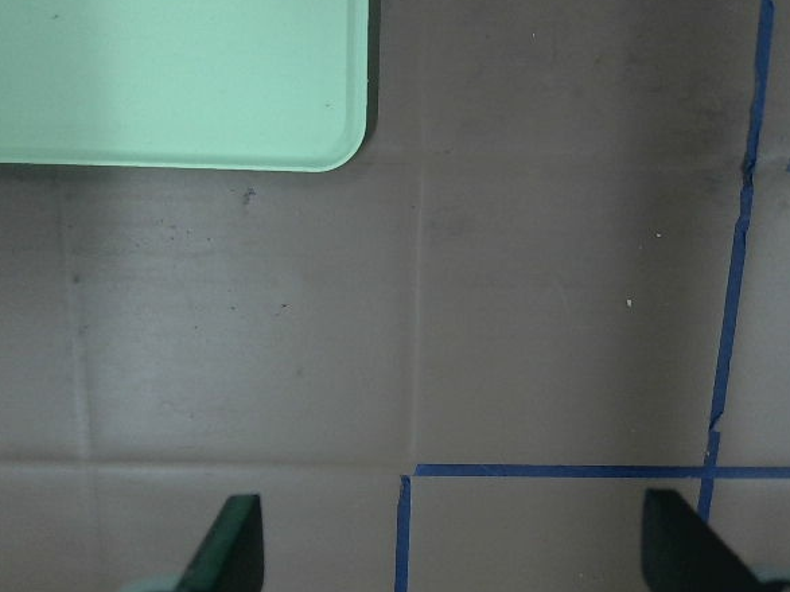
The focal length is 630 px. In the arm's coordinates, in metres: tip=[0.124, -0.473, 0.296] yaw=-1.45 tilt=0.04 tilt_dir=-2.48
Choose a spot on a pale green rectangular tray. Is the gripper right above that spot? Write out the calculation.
Pale green rectangular tray: pixel (159, 53)
Spot straight below the gripper: (414, 308)
Gap right in the picture ≈ -0.165 m
Gap up in the picture ≈ 0.179 m
Picture right, in the arm's axes = (cos(yaw), sin(yaw)) = (cos(-1.45), sin(-1.45)) = (0.121, -0.993)
Picture up, in the arm's axes = (-sin(yaw), cos(yaw)) = (0.993, 0.121)
Move = gap right · picture right + gap up · picture up = -0.165 · (0.121, -0.993) + 0.179 · (0.993, 0.121) = (0.158, 0.186) m
New position = tip + move = (0.124, -0.473) + (0.158, 0.186) = (0.282, -0.287) m
Distance to move = √(0.158² + 0.186²) = 0.244 m
Lined up (within 0.02 m)? 0.244 ≥ 0.02, so no
